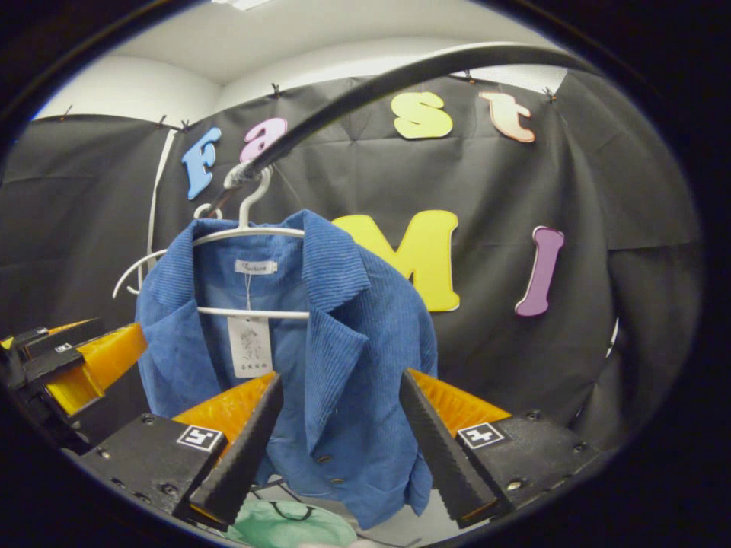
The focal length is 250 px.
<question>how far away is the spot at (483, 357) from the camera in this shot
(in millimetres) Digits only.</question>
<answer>626</answer>
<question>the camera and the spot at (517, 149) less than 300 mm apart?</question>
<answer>No.</answer>
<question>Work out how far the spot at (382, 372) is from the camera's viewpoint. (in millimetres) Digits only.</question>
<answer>205</answer>
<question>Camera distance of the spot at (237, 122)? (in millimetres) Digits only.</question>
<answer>746</answer>
